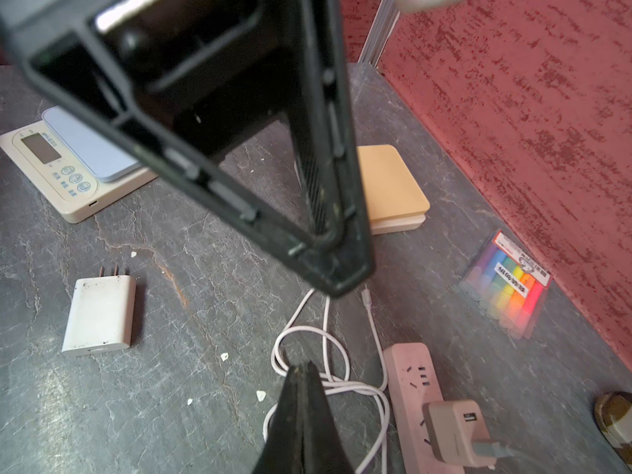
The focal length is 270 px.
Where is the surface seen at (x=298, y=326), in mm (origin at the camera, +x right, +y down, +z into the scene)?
(-20, 90, 288)

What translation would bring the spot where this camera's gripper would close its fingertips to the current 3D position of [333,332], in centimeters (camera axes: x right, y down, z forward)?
(2.5, 5.1, 20.6)

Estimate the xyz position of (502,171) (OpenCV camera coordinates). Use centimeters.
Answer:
(33.2, -11.1, 50.3)

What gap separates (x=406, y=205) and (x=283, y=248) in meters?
0.351

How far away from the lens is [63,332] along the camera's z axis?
226mm

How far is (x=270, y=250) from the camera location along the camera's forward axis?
0.063m

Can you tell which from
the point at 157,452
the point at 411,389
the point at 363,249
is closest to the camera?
the point at 363,249

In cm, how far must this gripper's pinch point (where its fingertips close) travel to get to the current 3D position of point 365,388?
19.9

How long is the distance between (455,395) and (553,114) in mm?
408

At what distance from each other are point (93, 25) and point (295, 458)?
9.0 centimetres

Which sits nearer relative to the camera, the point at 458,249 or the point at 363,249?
the point at 363,249

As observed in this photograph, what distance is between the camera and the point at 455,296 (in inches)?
14.88

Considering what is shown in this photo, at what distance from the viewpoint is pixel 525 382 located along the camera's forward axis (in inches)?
13.56

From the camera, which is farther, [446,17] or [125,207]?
[446,17]

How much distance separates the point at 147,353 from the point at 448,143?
61.5cm

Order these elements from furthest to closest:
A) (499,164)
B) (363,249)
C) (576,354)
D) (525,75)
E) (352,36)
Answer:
1. (352,36)
2. (499,164)
3. (525,75)
4. (576,354)
5. (363,249)

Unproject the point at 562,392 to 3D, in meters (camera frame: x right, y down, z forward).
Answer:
(0.299, 0.176, 0.352)

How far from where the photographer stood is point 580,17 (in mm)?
376

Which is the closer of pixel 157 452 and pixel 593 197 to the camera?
pixel 157 452

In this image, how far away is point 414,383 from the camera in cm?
27.3

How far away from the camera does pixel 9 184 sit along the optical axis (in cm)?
27.0

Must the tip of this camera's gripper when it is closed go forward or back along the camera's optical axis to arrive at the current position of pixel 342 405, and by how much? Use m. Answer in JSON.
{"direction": "forward", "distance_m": 0.173}

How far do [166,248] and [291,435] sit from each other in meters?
0.278

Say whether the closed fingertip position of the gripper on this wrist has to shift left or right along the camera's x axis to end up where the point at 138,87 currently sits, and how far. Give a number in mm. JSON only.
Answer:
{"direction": "left", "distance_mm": 27}

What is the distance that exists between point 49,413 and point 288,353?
0.658ft

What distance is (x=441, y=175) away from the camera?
505 mm

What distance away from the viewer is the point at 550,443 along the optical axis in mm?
315
